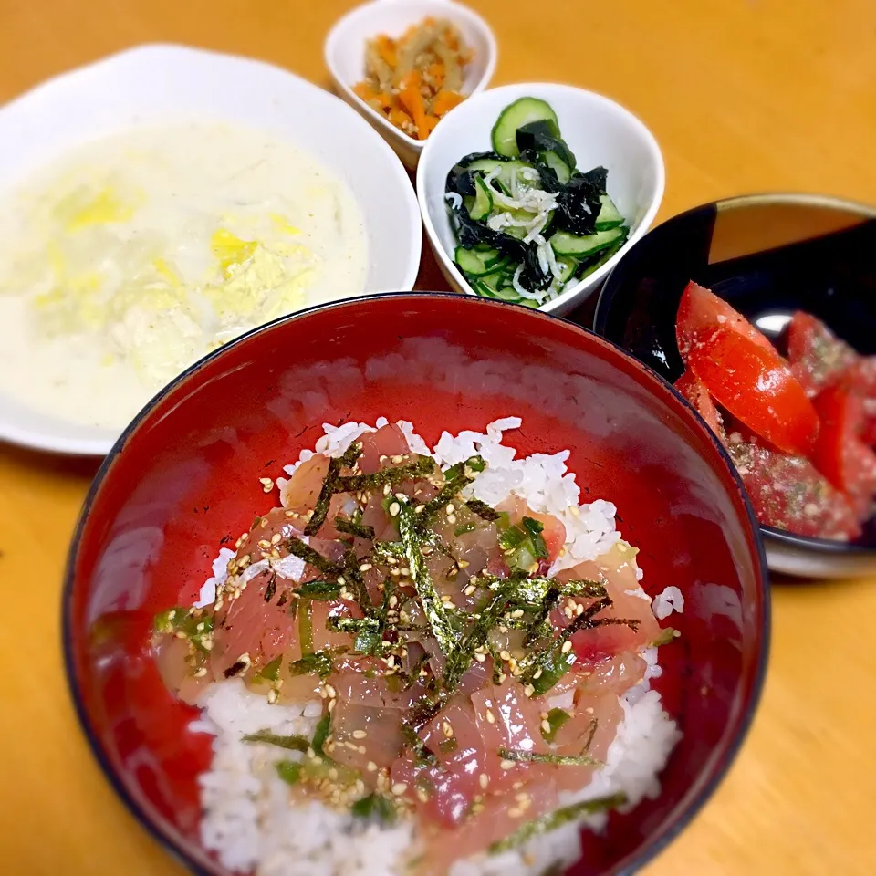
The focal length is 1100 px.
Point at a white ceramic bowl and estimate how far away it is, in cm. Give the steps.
Position in the image: (589, 147)
Edges: (417, 174), (662, 161)
Size in the image = sqrt((662 - 417)^2 + (174 - 161)^2) = 245 px
Physical size: about 9.4 cm
Depth = focal length * physical size / size in the image = 1100 * 9.4 / 245 = 42.2 cm
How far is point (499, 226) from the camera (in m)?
0.413
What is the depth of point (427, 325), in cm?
34.4
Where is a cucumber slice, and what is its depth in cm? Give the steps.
Position in the image: (584, 242)
Edges: (551, 245), (623, 235)
Size in the image = sqrt((623 - 551)^2 + (245 - 235)^2) = 73 px
Physical size: about 2.7 cm
Depth = focal length * physical size / size in the image = 1100 * 2.7 / 73 = 40.7 cm
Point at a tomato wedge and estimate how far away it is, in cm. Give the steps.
Position in the image: (756, 389)
Edges: (703, 341), (814, 443)
Size in the image = sqrt((814 - 703)^2 + (443 - 341)^2) = 151 px
Physical size: about 4.8 cm
Depth = focal length * physical size / size in the image = 1100 * 4.8 / 151 = 35.0 cm
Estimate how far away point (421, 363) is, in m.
0.358
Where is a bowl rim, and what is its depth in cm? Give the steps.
Position in the image: (604, 268)
Edges: (427, 230), (662, 159)
Size in the image = sqrt((662 - 427)^2 + (230 - 159)^2) = 245 px
Physical size: about 9.0 cm
Depth = focal length * physical size / size in the image = 1100 * 9.0 / 245 = 40.4 cm
